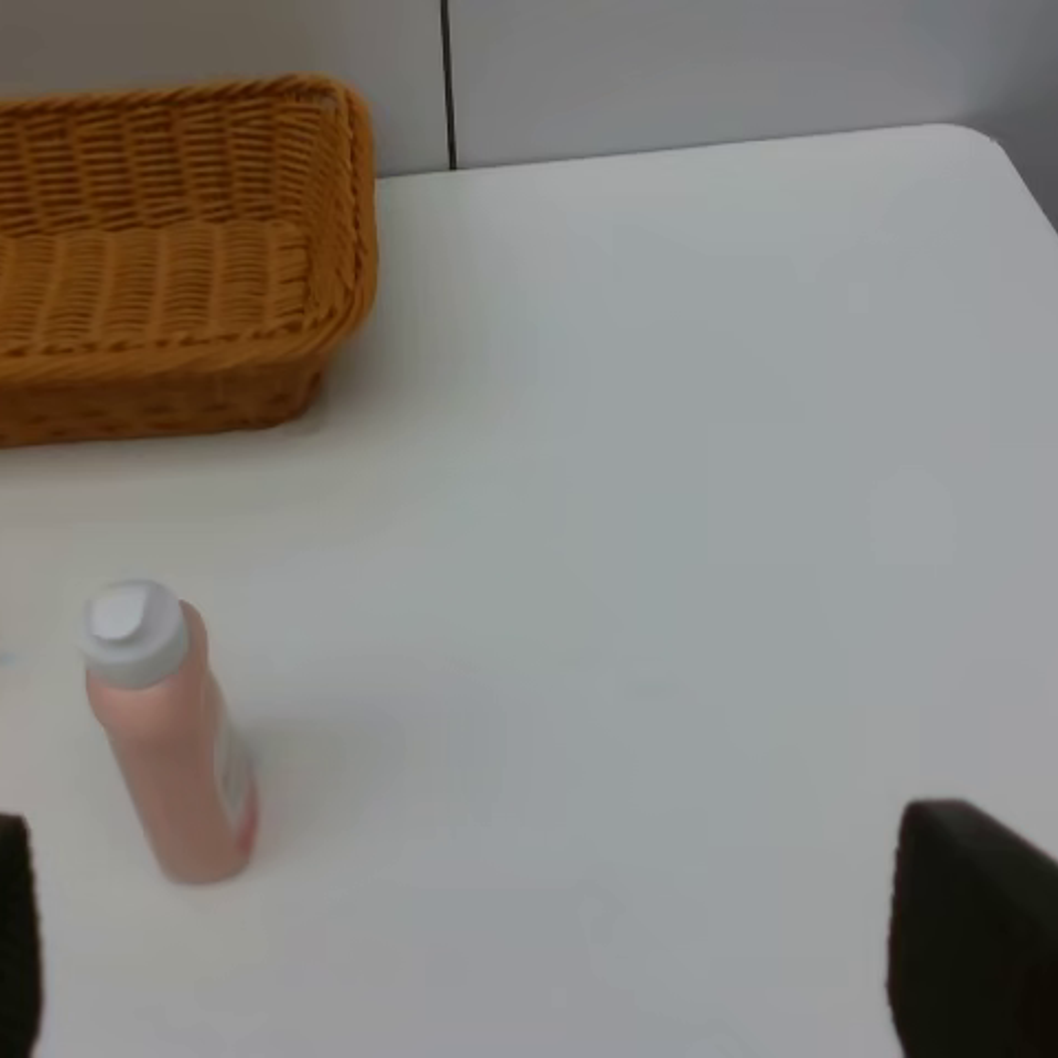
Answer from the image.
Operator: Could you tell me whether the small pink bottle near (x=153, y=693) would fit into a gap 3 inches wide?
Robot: yep
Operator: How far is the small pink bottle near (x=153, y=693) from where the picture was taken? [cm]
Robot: 35
